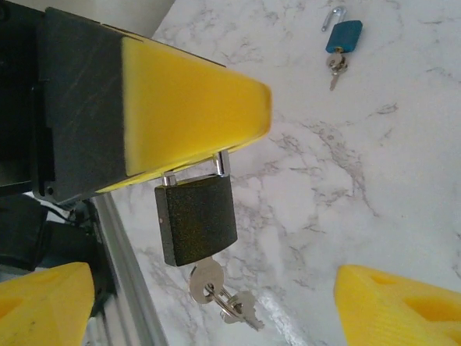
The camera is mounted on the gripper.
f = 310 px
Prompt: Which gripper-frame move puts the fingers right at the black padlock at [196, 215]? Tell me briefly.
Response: It's 0.6 cm to the left, 1.0 cm up and 2.0 cm forward.

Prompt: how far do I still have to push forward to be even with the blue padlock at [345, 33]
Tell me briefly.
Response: 21.1 cm along the approach axis.

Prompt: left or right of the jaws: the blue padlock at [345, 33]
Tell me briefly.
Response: Right.

